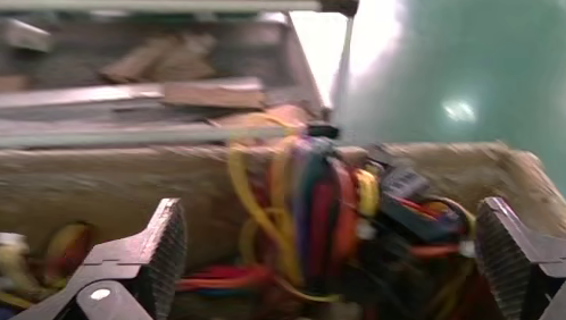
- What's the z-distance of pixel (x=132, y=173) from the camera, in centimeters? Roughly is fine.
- 23cm
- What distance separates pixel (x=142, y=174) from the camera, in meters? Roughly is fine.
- 0.23m
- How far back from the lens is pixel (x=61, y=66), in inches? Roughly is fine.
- 52in
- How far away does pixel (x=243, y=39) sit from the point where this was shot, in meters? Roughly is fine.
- 1.51m
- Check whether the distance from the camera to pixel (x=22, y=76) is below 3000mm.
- Yes
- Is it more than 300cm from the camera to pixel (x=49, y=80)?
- No
